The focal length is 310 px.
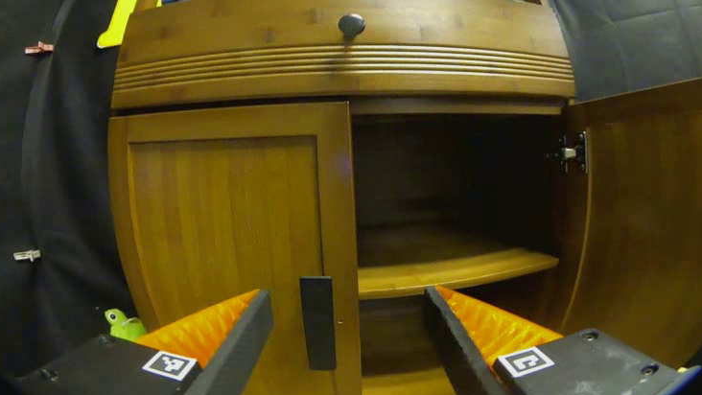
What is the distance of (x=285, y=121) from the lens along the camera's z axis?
0.933 feet

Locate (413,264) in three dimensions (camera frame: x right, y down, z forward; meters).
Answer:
(0.082, 0.102, 0.393)

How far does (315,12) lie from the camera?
10.59 inches

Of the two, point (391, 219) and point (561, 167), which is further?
point (391, 219)

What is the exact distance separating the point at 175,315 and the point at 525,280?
0.498 m

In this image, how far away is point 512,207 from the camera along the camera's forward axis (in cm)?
46.4

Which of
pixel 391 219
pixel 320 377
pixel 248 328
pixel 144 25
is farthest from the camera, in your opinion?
pixel 391 219

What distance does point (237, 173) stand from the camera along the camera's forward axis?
29.3 cm

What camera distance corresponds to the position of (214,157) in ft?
0.945

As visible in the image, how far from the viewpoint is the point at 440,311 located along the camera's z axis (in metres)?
0.130

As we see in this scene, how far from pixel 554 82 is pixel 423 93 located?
176 mm

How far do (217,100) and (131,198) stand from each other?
0.535 feet

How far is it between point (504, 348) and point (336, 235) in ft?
0.754

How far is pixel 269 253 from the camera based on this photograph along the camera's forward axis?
1.012ft

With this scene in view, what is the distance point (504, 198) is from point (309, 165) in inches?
14.59

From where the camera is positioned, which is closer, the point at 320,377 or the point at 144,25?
the point at 144,25

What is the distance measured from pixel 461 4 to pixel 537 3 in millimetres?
147

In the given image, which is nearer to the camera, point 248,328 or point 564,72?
point 248,328

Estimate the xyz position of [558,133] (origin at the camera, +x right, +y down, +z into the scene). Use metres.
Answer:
(0.268, -0.081, 0.322)

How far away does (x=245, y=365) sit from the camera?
10.4 cm

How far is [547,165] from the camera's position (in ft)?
1.175

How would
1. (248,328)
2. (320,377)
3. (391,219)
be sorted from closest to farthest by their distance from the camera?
(248,328), (320,377), (391,219)

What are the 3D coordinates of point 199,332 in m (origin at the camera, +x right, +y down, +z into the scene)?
(-0.060, 0.066, 0.104)
